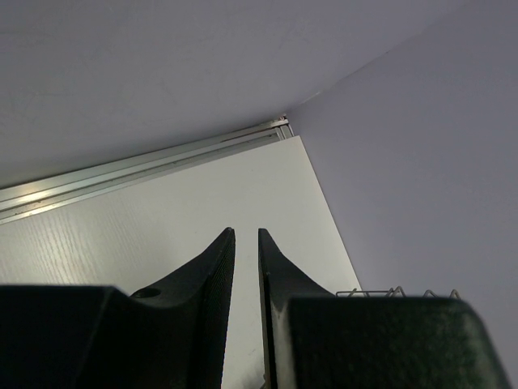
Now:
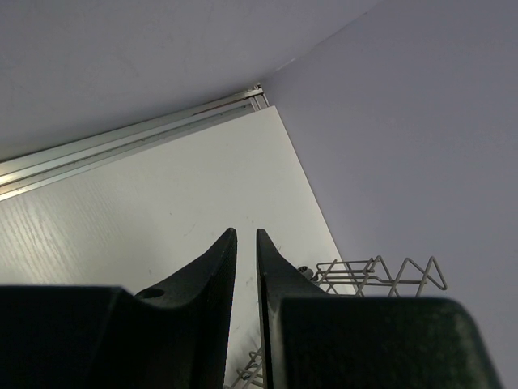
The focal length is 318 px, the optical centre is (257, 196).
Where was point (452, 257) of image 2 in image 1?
[476, 292]
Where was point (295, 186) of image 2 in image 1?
[317, 214]
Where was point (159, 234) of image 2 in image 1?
[184, 251]
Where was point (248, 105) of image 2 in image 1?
[274, 135]
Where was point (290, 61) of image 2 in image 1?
[315, 94]
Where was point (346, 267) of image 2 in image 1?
[365, 296]
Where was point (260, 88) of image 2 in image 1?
[285, 119]
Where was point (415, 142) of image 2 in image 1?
[437, 174]
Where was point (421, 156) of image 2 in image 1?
[442, 187]
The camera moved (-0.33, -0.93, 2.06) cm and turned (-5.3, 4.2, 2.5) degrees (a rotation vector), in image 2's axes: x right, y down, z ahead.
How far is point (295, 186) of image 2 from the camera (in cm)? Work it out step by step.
In image 1: (317, 214)
Lens distortion: small
With the camera's turn undone = (317, 214) rotated by (5.3, -4.2, -2.5) degrees = (293, 182)
Disparity in y = 182 − 186 = -4 px, too small to triangulate
Depth ≈ 66.1 cm
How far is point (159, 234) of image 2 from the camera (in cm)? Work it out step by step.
In image 1: (184, 251)
Lens distortion: small
With the camera's turn undone = (184, 251) rotated by (5.3, -4.2, -2.5) degrees = (162, 226)
Disparity in y = 226 − 234 = -8 px, too small to triangulate
Depth ≈ 44.1 cm
